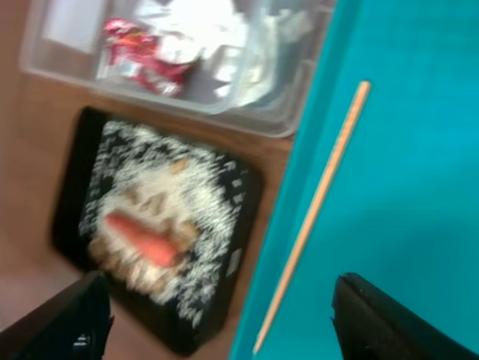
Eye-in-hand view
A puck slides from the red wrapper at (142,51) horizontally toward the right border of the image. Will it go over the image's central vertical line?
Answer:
yes
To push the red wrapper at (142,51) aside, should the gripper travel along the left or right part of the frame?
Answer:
left
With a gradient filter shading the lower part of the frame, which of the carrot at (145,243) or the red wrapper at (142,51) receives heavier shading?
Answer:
the carrot
